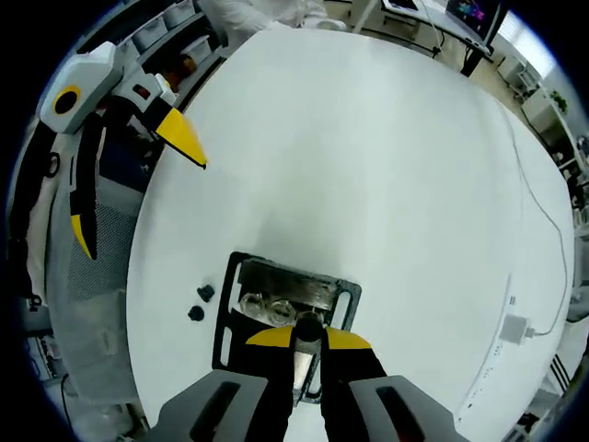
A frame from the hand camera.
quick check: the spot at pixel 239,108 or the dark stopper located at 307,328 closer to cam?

Out of the spot at pixel 239,108 and the dark stopper located at 307,328, closest to the camera is the dark stopper located at 307,328.

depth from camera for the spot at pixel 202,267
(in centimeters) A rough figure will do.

From the viewpoint of this photo, the spot at pixel 202,267 is 20 centimeters away.

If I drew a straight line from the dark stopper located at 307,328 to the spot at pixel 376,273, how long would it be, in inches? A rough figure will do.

The 3D distance between the dark stopper located at 307,328 and the spot at pixel 376,273 comes to 4 inches.

